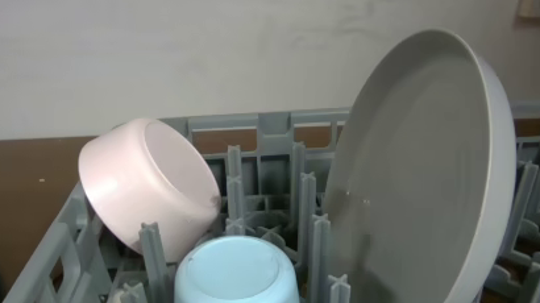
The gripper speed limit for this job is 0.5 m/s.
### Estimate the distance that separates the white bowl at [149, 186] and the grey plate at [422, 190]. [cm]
17.5

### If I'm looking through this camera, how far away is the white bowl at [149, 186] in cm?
28.9

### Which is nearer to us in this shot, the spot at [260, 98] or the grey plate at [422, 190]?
grey plate at [422, 190]

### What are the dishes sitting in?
They are sitting in a grey dish rack with upright prongs.

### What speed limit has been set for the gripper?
The gripper's speed limit is 0.5 m/s.

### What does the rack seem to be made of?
Grey plastic, it seems

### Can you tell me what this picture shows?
A pale pink bowl, a light blue bowl and a large grey dish are propped in a grey rack on a brown surface, with a pale wall behind.

